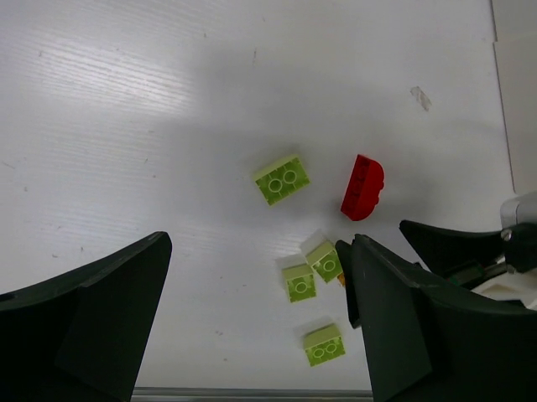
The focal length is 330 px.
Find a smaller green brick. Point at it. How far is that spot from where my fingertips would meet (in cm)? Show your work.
Where the fingertips would meet: at (255, 241), depth ≈ 14.9 cm
Smaller green brick: at (323, 259), depth ≈ 35.2 cm
Forward = object depth − fingertip depth = 35.2 − 14.9 = 20.3 cm
Right of the fingertips ≈ 6.5 cm
Down from the fingertips ≈ 4.2 cm
Straight-line distance = √(forward² + right² + down²) = √(20.3² + 6.5² + 4.2²) = 21.7 cm
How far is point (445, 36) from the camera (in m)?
0.317
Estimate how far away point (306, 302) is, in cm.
38.8
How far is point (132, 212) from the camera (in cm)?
31.5
